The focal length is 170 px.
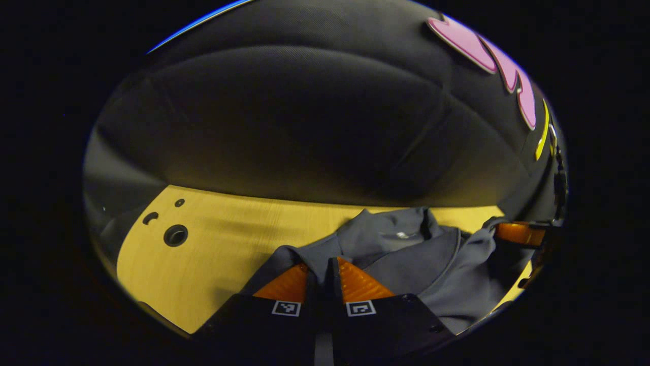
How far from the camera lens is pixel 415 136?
0.505 ft

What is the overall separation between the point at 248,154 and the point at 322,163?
0.09m

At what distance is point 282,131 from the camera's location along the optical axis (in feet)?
0.49

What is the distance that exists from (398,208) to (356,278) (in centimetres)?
25.3

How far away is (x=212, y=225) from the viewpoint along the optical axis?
21.8 centimetres

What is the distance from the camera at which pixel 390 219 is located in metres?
0.27

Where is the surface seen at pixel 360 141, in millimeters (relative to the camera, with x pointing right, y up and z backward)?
(38, 56, -162)

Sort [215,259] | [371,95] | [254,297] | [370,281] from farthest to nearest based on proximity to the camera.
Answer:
[215,259]
[371,95]
[370,281]
[254,297]

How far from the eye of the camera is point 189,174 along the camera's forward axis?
0.20m

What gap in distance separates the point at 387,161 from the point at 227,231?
0.26m

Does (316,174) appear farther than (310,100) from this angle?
Yes

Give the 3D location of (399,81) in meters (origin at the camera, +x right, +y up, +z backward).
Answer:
(0.067, 0.107, -0.103)

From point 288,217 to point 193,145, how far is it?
195 millimetres

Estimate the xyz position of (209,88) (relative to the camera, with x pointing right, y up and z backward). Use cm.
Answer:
(-10.8, 10.7, -9.6)

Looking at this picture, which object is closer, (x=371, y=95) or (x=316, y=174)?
(x=371, y=95)

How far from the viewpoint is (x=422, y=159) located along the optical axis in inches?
7.24

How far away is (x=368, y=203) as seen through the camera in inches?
11.51

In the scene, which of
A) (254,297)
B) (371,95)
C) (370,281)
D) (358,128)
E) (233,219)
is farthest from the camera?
(233,219)

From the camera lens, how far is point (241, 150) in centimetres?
16.9

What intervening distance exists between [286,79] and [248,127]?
6.8 cm

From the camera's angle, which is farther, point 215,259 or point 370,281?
point 215,259

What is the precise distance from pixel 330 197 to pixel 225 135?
0.19 m

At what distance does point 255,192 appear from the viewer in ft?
0.83
